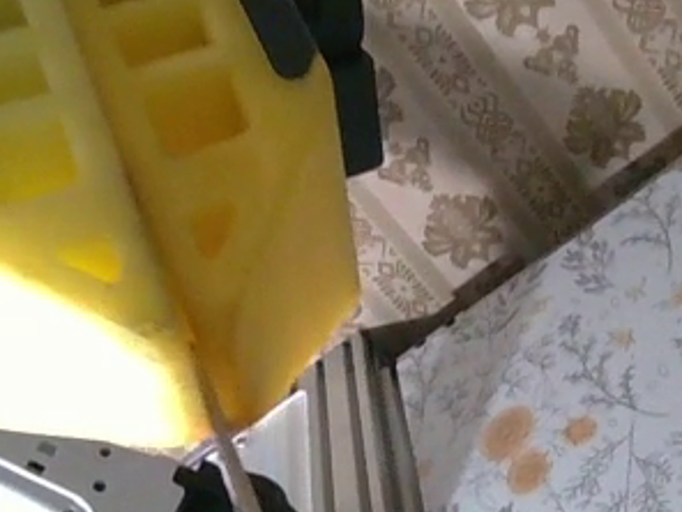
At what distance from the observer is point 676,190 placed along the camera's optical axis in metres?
0.610

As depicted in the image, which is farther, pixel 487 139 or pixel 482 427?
pixel 487 139

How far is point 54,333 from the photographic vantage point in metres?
0.091

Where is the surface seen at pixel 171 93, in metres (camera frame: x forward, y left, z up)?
(0.103, 0.019, 0.018)

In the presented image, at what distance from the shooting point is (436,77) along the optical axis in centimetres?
68.2

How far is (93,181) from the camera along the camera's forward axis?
9.4cm

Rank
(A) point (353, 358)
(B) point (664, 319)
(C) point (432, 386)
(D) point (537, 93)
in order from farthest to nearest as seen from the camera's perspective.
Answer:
(A) point (353, 358) → (D) point (537, 93) → (C) point (432, 386) → (B) point (664, 319)

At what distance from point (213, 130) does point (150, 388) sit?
0.031 meters

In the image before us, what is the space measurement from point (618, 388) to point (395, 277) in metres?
0.275

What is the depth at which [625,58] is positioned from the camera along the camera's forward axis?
0.681 m

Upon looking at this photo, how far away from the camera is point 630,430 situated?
1.589 feet

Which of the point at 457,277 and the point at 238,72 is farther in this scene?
the point at 457,277

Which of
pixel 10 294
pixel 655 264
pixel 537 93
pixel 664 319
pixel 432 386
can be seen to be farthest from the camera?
pixel 537 93

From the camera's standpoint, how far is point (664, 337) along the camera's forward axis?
20.35 inches

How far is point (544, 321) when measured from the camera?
0.606m

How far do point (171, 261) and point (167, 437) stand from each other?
0.059ft

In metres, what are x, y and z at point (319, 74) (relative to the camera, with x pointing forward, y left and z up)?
(0.105, 0.002, 0.021)

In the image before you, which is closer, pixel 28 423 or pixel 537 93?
pixel 28 423

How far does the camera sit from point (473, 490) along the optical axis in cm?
53.8

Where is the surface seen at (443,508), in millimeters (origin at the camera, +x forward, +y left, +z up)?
(544, -63, -154)

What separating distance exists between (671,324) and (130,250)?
48.6cm

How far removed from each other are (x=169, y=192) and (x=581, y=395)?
473 millimetres

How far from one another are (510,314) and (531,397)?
93 millimetres
